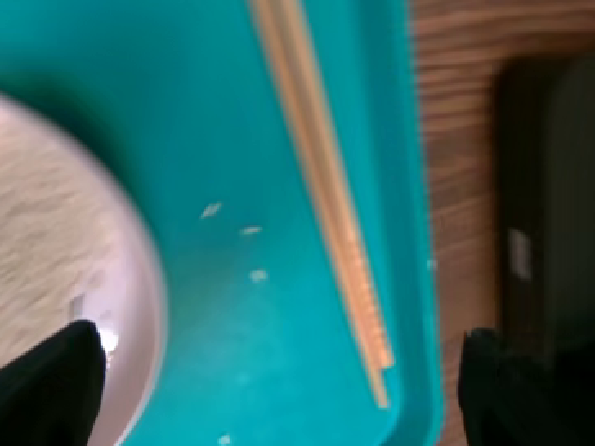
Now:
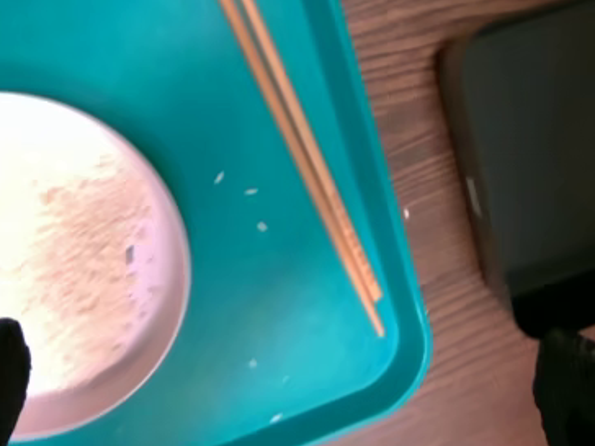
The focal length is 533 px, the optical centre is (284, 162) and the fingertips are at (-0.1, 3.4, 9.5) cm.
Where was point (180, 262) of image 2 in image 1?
[150, 318]
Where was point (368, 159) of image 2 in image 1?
[404, 201]
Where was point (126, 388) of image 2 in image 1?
out of view
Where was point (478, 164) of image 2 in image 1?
[540, 221]
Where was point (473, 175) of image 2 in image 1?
[527, 229]
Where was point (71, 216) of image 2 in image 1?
out of view
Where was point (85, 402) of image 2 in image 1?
out of view
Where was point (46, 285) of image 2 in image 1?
out of view
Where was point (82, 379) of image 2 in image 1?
out of view
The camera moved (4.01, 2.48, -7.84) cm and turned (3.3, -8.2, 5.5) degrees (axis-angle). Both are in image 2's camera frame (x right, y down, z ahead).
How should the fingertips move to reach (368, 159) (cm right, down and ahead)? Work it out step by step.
In image 1: (404, 201)
Lens distortion: small
With the camera's turn undone = (404, 201) rotated by (-3.3, 8.2, -5.5) degrees = (493, 218)
Parallax in x = 493 − 368 = 125 px
Pixels from centre = 493 − 284 = 209 px
Depth = (focal length × move right − pixels from centre × move ahead) / parallax = (533 × 4.01 − 209 × (-7.84)) / 125 = (2137.33 − (-1638.56)) / 125 = 3775.89 / 125 = 30.2 cm
Right of the camera = (x − centre x) × depth / focal length = (368 − 284) × 30.2 / 533 = 4.8 cm
Down from the camera = (y − centre y) × depth / focal length = (159 − 162) × 30.2 / 533 = -0.2 cm
Offset = (right, down, depth) − fingertips = (4.8, -0.2, 30.2) − (-0.1, 3.4, 9.5) = (4.9, -3.6, 20.7) cm
Is that point where the fingertips would close? no
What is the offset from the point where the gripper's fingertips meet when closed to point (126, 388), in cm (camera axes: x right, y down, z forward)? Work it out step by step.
In image 1: out of view, so can't triangulate
Estimated depth ≈ 29.5 cm
Right of the camera = (x − centre x) × depth / focal length = (126 − 284) × 29.5 / 533 = -8.7 cm
Down from the camera = (y − centre y) × depth / focal length = (388 − 162) × 29.5 / 533 = 12.5 cm
Offset = (right, down, depth) − fingertips = (-8.7, 12.5, 29.5) − (-0.1, 3.4, 9.5) = (-8.6, 9.1, 20.0) cm
Is that point where the fingertips would close? no
